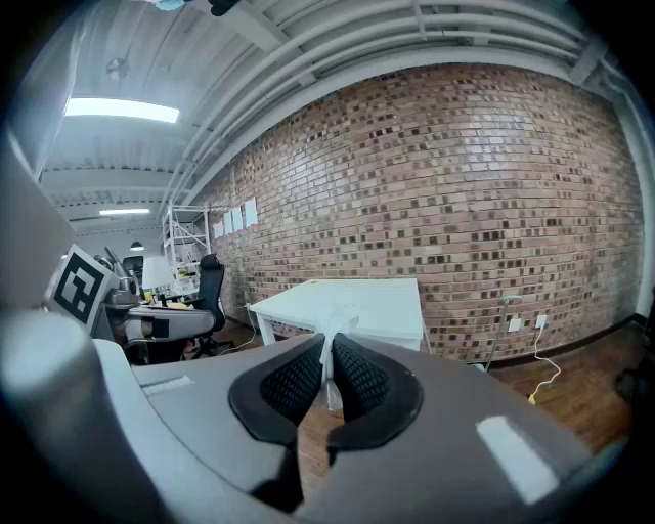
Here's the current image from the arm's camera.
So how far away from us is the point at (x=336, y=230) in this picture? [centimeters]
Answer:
About 113.3 cm
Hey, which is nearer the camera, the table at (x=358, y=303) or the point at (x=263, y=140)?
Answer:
The table at (x=358, y=303)
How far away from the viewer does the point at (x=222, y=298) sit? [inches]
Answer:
About 87.0 in
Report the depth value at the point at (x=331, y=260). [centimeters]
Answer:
About 118.4 cm
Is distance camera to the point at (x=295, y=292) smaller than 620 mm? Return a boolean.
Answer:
False
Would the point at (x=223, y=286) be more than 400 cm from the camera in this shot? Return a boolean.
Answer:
False
